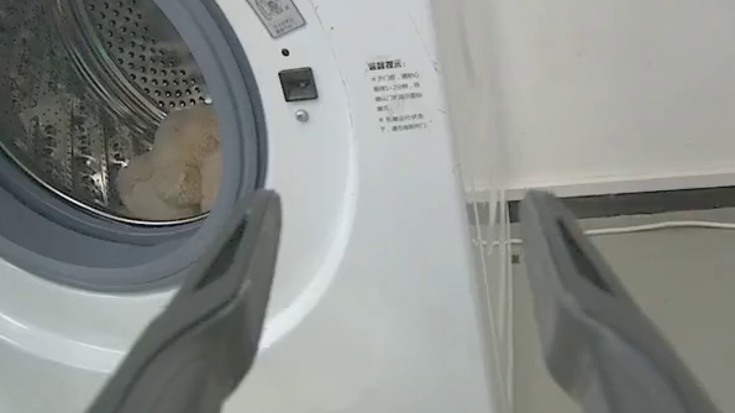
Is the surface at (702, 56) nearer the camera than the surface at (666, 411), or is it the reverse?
The surface at (666, 411).
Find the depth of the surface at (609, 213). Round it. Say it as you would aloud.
Ninety-six centimetres.
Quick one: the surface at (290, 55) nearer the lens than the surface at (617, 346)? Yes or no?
No.
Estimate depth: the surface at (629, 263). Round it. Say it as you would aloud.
Eighty-eight centimetres.
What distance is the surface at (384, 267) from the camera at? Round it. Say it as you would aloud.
Forty-three centimetres.
